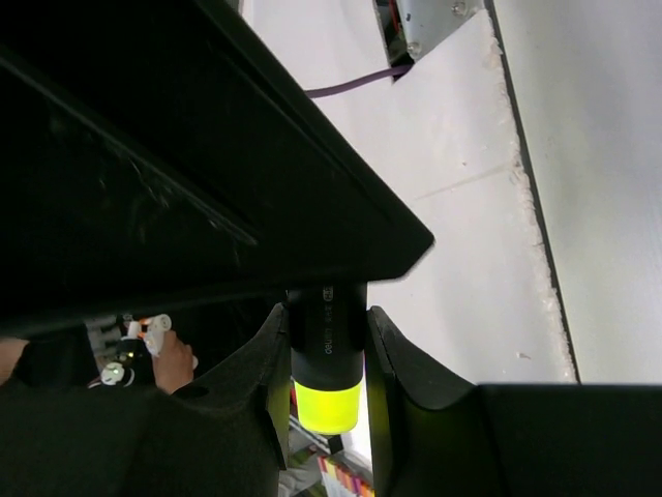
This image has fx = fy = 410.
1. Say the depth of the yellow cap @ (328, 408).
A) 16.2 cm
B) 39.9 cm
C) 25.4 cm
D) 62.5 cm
A
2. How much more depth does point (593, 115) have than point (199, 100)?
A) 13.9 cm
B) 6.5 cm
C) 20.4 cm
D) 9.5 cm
C
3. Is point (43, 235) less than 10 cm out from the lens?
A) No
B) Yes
B
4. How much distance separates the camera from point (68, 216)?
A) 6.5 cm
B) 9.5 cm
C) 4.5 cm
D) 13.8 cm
A
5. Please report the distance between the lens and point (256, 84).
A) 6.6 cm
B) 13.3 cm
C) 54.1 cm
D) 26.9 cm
A
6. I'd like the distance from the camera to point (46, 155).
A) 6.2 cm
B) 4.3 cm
A
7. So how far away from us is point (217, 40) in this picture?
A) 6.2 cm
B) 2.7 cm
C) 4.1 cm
A
